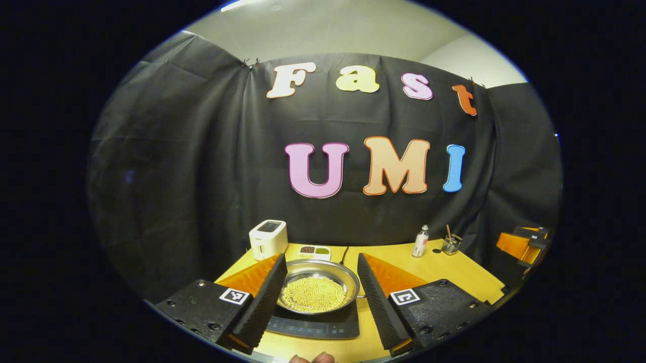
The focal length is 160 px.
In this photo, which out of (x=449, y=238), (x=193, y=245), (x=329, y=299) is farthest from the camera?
(x=449, y=238)

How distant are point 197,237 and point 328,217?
2.191 ft

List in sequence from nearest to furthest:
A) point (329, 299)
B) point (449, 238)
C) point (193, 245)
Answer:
point (329, 299)
point (193, 245)
point (449, 238)

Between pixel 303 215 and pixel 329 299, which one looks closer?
pixel 329 299

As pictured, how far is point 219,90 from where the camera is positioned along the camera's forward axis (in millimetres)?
589

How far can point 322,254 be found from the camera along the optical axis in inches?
27.18

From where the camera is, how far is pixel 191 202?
0.53 meters

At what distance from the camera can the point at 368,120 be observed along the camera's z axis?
688mm

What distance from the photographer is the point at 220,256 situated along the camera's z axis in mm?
670

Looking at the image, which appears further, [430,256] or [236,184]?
[236,184]

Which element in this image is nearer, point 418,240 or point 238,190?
point 418,240

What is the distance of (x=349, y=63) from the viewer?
651 millimetres

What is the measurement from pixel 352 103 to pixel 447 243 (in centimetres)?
93.8

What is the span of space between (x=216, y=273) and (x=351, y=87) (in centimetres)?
133.2

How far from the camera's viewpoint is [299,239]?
2.672 feet

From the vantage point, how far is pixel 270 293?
8.1 centimetres

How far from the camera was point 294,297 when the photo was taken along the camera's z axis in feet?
1.15

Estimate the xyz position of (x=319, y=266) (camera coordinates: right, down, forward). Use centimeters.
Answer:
(-1.4, 29.8, 45.8)

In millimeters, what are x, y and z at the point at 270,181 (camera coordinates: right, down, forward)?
(-268, -20, 788)

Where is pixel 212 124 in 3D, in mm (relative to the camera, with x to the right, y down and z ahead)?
(-553, -343, 613)

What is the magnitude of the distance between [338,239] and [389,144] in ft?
1.94

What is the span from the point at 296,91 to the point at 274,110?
0.17m

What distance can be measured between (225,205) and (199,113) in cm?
55.6
